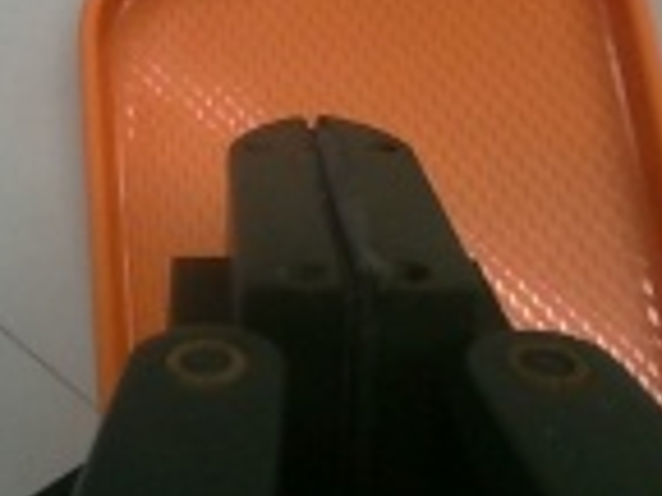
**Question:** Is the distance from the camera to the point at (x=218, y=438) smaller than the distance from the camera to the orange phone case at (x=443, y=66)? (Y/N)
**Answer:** Y.

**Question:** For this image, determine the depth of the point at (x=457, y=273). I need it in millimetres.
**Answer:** 81 mm.

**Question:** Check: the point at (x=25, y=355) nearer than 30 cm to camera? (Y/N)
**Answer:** Y.

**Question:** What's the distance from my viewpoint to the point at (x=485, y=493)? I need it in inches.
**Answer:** 2.8 in.

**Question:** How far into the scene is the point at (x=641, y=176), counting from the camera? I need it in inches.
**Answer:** 5.5 in.

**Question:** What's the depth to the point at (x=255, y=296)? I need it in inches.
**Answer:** 3.0 in.

